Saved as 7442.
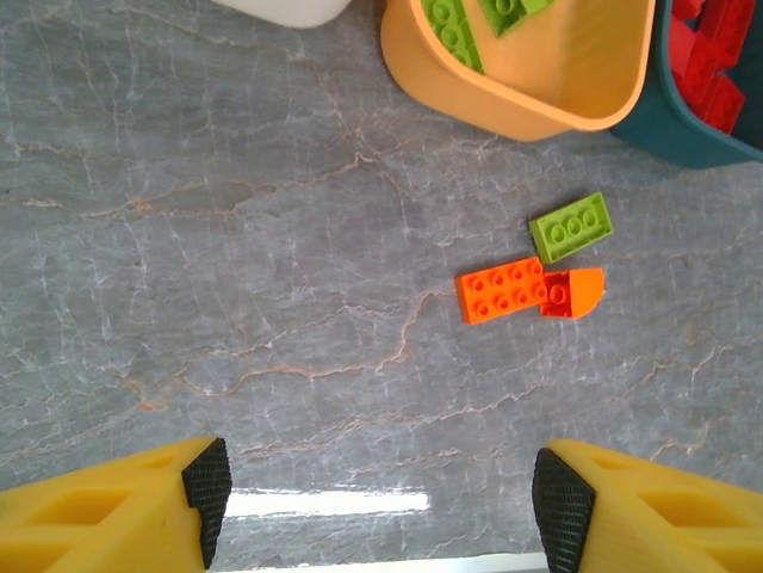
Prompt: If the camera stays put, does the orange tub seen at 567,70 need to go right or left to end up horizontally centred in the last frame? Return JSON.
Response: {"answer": "left"}

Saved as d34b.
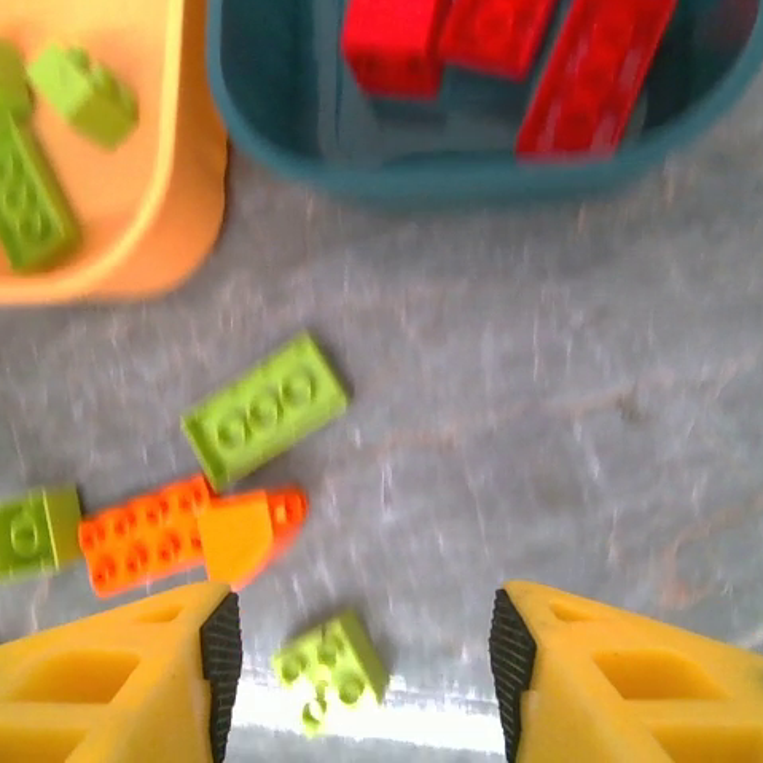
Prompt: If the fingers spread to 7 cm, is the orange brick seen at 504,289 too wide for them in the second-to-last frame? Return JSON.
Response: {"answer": false}

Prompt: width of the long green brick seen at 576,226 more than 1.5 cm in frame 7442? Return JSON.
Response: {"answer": true}

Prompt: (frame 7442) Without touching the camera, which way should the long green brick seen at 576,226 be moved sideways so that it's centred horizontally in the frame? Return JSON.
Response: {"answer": "left"}

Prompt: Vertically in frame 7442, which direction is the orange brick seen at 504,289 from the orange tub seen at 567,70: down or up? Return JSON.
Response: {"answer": "down"}

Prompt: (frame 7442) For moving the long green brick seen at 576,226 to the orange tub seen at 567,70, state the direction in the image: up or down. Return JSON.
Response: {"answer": "up"}

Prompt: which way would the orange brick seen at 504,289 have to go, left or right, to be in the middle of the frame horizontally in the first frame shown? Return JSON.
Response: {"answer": "left"}

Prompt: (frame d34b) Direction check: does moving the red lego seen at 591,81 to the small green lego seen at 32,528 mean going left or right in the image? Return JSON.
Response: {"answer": "left"}

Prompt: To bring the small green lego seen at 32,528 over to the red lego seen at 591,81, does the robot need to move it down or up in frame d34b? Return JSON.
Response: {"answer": "up"}

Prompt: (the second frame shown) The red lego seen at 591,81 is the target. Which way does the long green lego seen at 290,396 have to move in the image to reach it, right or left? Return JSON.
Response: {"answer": "right"}

